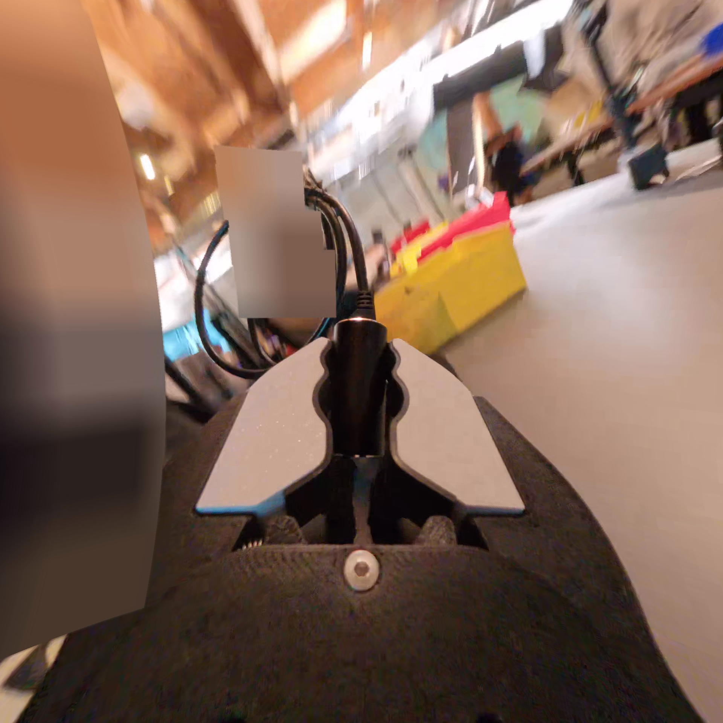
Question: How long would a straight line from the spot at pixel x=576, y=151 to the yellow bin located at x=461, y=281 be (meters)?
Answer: about 2.730 meters

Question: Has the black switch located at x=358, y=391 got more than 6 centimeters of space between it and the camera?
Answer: yes

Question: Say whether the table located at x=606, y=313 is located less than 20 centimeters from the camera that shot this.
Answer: no

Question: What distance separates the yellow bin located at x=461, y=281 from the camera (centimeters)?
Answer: about 46.6 centimeters

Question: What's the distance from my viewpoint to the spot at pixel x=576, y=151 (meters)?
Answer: about 2.269 meters

